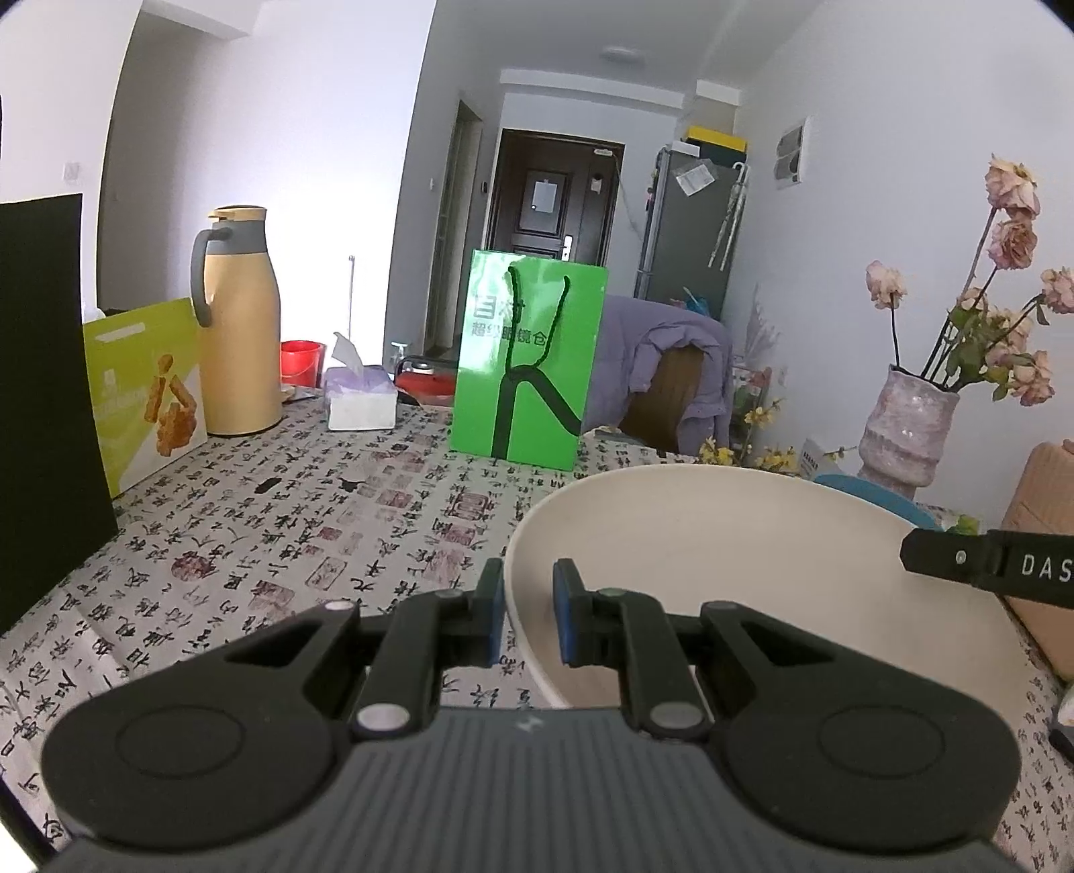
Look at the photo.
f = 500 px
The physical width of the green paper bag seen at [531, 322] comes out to 180 mm.
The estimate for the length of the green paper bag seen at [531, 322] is 286 mm.
